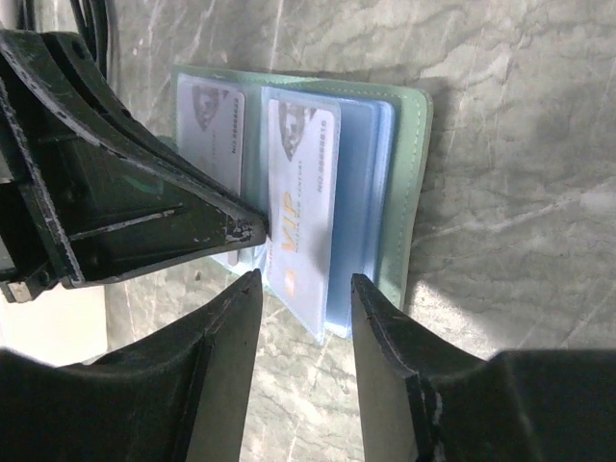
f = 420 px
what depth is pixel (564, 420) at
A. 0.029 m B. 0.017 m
A
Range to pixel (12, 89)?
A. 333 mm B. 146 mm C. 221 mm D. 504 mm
B
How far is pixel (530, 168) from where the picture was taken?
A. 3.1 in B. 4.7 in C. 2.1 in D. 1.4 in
B
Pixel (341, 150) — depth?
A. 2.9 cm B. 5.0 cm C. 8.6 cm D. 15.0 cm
D
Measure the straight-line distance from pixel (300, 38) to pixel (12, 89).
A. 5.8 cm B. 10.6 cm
B
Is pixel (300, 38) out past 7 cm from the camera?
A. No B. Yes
B
